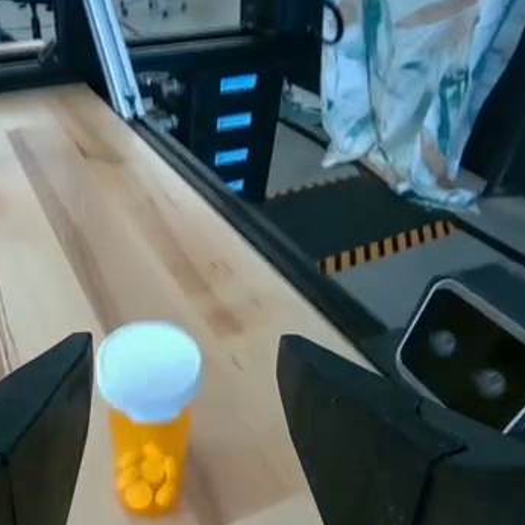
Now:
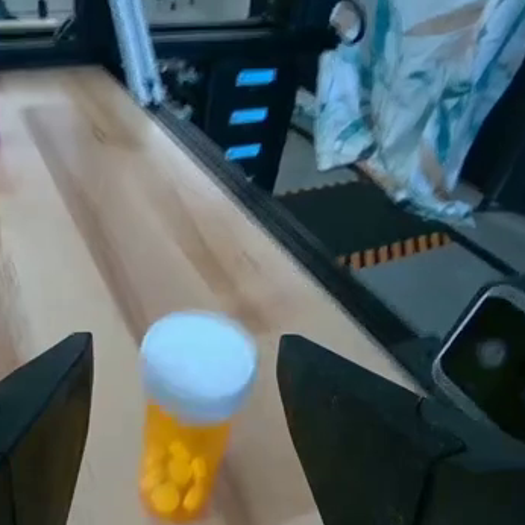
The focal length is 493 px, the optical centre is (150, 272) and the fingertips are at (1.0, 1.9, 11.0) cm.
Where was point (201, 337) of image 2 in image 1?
[153, 346]
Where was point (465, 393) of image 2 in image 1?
[420, 381]
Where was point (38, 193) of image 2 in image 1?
[24, 213]
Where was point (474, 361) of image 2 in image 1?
[428, 351]
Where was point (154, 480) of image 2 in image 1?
[127, 479]
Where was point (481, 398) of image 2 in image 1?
[435, 385]
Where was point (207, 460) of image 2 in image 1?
[175, 459]
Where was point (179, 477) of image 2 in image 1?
[152, 475]
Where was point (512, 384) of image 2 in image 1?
[462, 371]
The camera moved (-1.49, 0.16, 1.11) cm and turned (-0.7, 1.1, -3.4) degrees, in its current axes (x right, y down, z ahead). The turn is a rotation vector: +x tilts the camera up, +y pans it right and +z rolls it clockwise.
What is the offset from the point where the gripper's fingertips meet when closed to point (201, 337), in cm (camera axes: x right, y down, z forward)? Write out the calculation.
Match in image 1: (153, 346)
Lens distortion: small
Corrected for the turn = (153, 346) rotated by (0.7, -1.1, 3.4) degrees = (139, 340)
Parallax in x = 139 − 201 = -62 px
Pixels from centre = 139 − 150 = -11 px
Depth = (focal length × move right − pixels from centre × move ahead) / parallax = (493 × (-1.49) − (-11) × 1.11) / (-62) = (-734.57 − (-12.21)) / (-62) = -722.36 / (-62) = 11.7 cm
Right of the camera = (x − centre x) × depth / focal length = (201 − 150) × 11.7 / 493 = 1.2 cm
Down from the camera = (y − centre y) × depth / focal length = (337 − 272) × 11.7 / 493 = 1.5 cm
From the fingertips = (right, down, depth) − fingertips = (1.2, 1.5, 11.7) − (1.0, 1.9, 11.0) = (0.2, -0.4, 0.7) cm
Between the fingers? maybe
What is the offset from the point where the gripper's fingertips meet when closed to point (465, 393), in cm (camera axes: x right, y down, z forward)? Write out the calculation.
Match in image 1: (420, 381)
Lens distortion: small
Corrected for the turn = (420, 381) rotated by (0.7, -1.1, 3.4) degrees = (400, 389)
Parallax in x = 400 − 465 = -65 px
Pixels from centre = 400 − 150 = 250 px
Depth = (focal length × move right − pixels from centre × move ahead) / parallax = (493 × (-1.49) − 250 × 1.11) / (-65) = (-734.57 − 277.5) / (-65) = -1012.07 / (-65) = 15.6 cm
Right of the camera = (x − centre x) × depth / focal length = (465 − 150) × 15.6 / 493 = 10.0 cm
Down from the camera = (y − centre y) × depth / focal length = (393 − 272) × 15.6 / 493 = 3.8 cm
From the fingertips = (right, down, depth) − fingertips = (10.0, 3.8, 15.6) − (1.0, 1.9, 11.0) = (9.0, 1.9, 4.6) cm
Between the fingers? no
